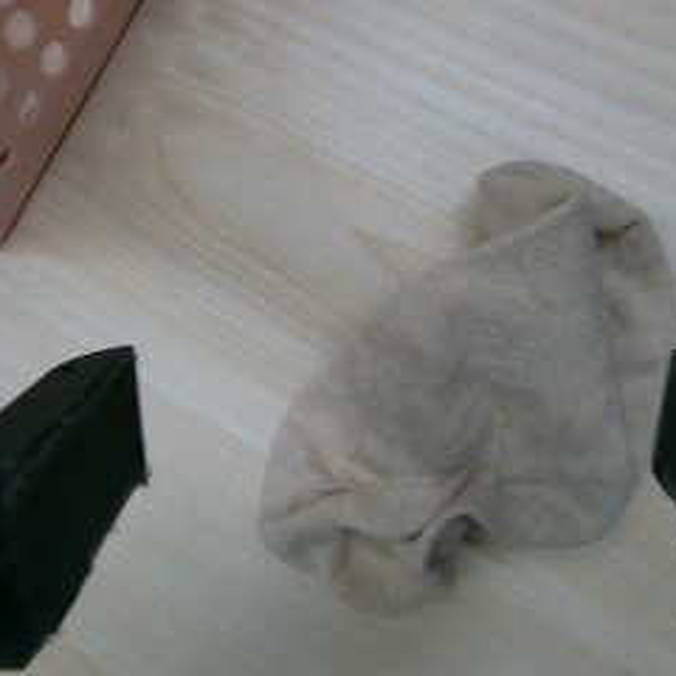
- How long is the beige sock physically, in millimetres? A rough figure will do. Digits only.
= 133
- What width must the gripper clear to close on the beige sock, in millimetres? A rough figure will do. Digits only.
= 82
